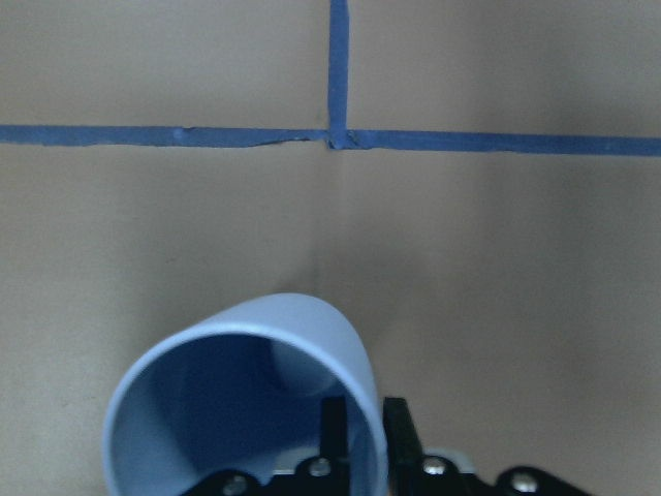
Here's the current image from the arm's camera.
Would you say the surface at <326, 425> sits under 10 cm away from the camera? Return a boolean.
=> false
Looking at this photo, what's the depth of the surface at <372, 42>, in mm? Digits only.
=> 241
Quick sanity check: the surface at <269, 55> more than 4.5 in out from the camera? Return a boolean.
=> true
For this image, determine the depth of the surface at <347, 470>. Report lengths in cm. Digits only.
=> 11.3
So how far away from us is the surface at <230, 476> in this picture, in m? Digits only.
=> 0.105
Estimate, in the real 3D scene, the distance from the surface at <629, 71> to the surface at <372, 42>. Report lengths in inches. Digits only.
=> 5.3
